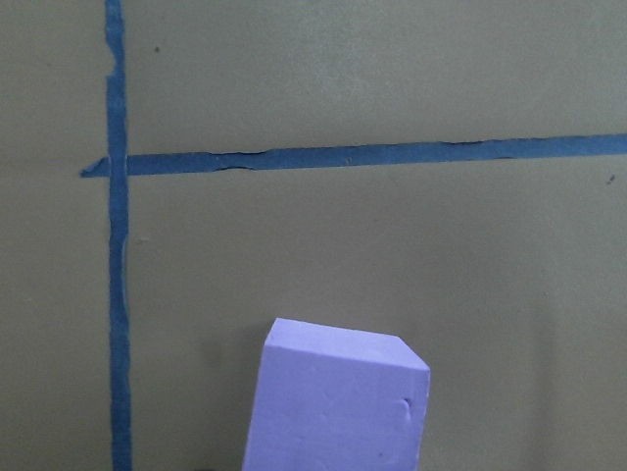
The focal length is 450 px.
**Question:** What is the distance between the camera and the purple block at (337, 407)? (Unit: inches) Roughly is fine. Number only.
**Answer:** 6

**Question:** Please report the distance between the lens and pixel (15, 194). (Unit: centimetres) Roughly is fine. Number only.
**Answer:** 22

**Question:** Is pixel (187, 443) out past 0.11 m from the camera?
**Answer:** yes

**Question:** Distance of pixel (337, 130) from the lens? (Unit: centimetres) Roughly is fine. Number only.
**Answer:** 22

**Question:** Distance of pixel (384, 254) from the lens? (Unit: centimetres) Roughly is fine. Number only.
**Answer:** 22

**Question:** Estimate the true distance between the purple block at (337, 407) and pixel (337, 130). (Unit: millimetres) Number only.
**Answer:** 130

